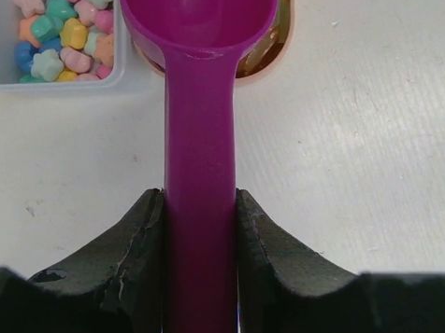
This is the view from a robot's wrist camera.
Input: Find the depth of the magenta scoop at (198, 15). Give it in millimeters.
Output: Estimated at 156 millimeters.
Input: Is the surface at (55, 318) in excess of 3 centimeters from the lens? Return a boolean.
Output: True
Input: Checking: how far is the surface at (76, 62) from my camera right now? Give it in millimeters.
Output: Around 279 millimeters.
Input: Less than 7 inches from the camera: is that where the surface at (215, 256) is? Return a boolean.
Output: True
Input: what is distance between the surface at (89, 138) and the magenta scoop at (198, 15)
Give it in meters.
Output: approx 0.18 meters
